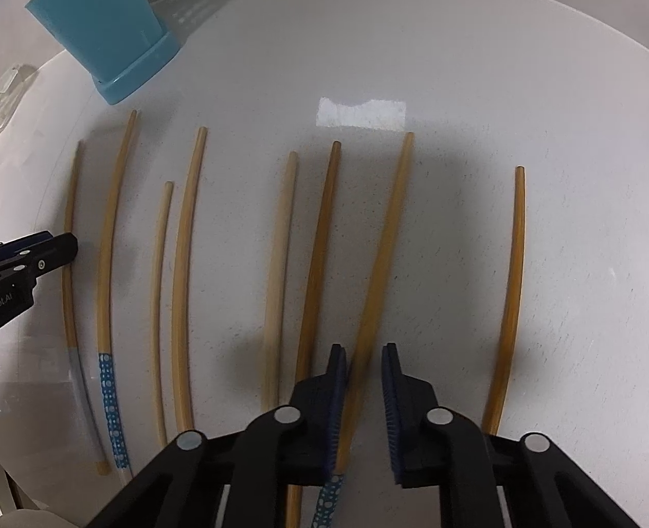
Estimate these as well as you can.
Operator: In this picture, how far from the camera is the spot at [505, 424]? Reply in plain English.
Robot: I'd say 11.1 cm.
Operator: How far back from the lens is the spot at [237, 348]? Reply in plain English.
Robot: 13.6 cm.
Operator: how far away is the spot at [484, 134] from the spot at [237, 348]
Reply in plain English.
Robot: Estimated: 16.5 cm.
